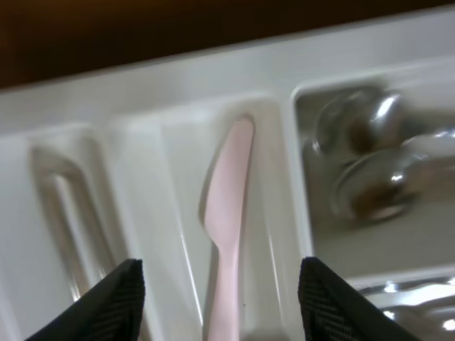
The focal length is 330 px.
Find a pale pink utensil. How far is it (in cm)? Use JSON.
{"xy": [224, 209], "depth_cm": 20.5}
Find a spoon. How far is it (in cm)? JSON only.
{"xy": [382, 183], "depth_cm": 18.2}
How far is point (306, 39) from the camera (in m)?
0.136
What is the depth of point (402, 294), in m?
0.207
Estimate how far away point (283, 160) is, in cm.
18.6
